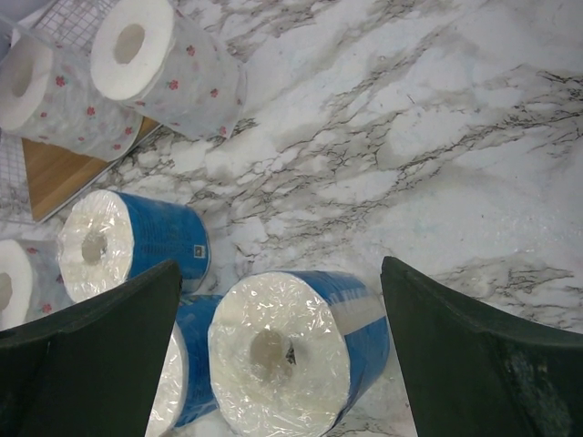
Q: What is the forward (approach-axis) distance from the jaw tips to the blue-printed paper roll at <116, 236>?
1) 4.1 centimeters
2) 18.5 centimeters
3) 11.2 centimeters
4) 6.7 centimeters
A: 3)
Q: The gripper needs to line up with the blue-printed paper roll at <116, 236>; what side-to-side move does that take?
1) left: 15.0 centimeters
2) right: 15.0 centimeters
A: 1)
